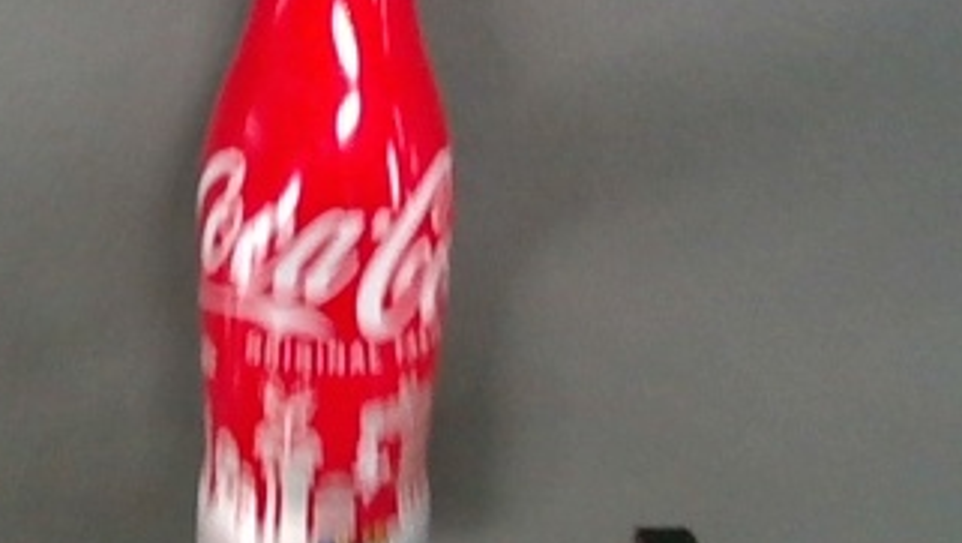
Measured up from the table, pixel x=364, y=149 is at 48 millimeters.
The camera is 253 millimeters above the table.
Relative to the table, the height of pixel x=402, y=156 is 46 millimeters.
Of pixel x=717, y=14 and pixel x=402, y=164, pixel x=402, y=164 is higher.
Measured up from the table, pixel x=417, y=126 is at 42 millimeters.
